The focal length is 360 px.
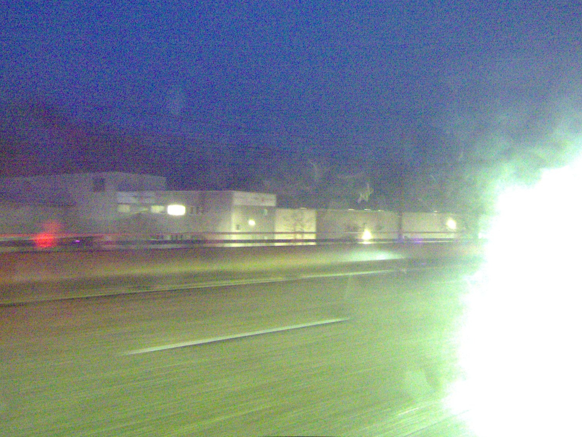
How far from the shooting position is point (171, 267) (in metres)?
7.67

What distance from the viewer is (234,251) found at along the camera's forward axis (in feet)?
27.6

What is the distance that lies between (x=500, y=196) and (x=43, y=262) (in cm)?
4979

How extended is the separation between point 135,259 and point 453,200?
4566cm

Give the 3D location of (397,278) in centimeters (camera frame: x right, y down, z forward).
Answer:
(268, 144, 887)

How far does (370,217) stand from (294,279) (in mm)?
61903

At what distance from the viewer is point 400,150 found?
33.9m

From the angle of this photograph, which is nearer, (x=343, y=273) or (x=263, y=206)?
(x=343, y=273)

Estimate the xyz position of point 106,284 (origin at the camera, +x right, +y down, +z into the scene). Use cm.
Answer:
(-352, 121, 695)

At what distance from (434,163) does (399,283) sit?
24.8 metres

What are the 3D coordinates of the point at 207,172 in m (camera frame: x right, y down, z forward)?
(-10.22, -5.44, 44.25)

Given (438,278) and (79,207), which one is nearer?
(438,278)

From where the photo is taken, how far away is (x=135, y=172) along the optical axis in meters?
60.9

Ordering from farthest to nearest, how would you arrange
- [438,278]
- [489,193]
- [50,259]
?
[489,193] → [438,278] → [50,259]

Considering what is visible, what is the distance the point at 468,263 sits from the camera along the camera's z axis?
1237cm

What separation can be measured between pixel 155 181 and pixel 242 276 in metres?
60.9

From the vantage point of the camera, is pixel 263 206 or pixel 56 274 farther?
pixel 263 206

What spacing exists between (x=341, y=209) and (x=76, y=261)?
5152cm

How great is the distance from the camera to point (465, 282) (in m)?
8.50

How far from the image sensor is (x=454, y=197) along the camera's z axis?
45881 mm

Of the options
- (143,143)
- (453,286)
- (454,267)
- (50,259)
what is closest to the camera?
(50,259)

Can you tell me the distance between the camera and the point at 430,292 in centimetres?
744

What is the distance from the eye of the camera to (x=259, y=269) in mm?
8605
